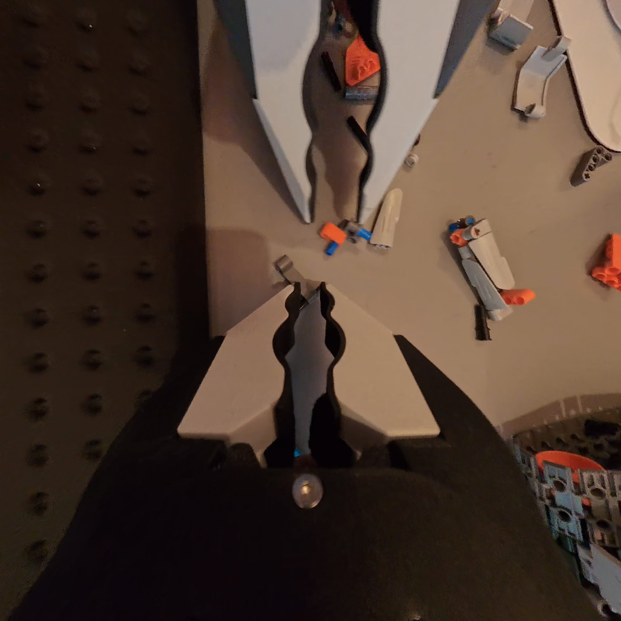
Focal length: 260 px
the spot at (x=468, y=249) camera range (centimeters): 17
distance camera to the spot at (x=582, y=269) (centimeters): 19
depth reading for the spot at (x=118, y=335) (centimeters): 13
